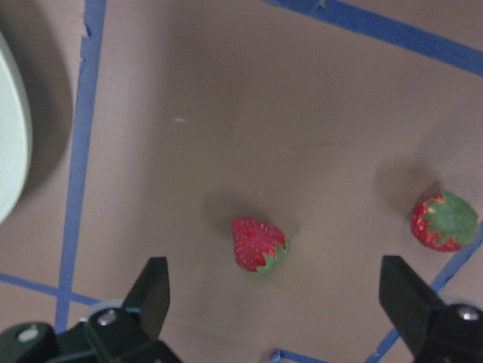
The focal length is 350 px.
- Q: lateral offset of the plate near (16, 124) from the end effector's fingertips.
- Left: 12.8 centimeters.
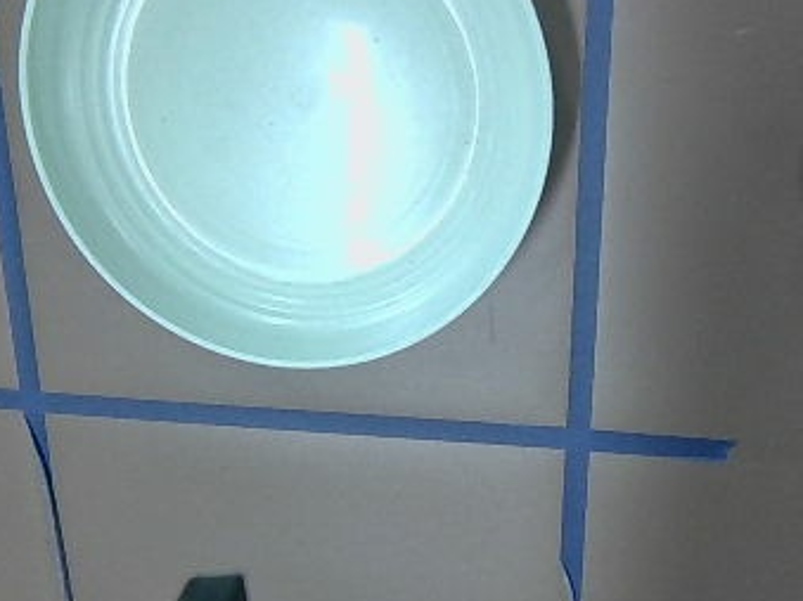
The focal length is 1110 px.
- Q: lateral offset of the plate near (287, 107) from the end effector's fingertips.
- Left: 9.6 centimeters.
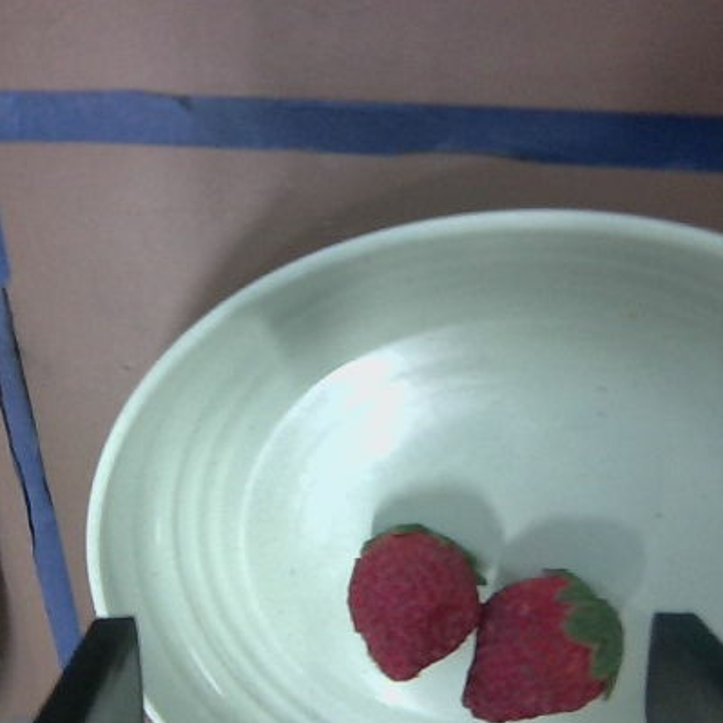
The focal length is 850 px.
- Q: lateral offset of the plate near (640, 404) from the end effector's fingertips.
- Right: 5.0 centimeters.
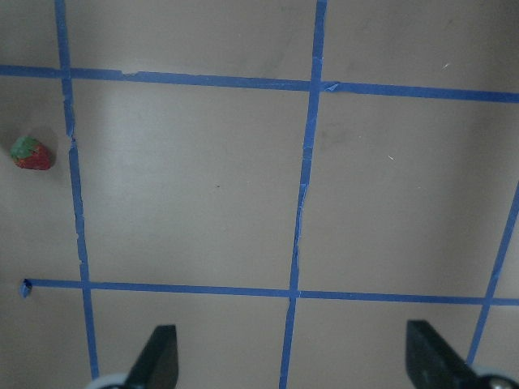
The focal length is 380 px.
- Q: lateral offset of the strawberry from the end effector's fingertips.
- Left: 23.6 centimeters.
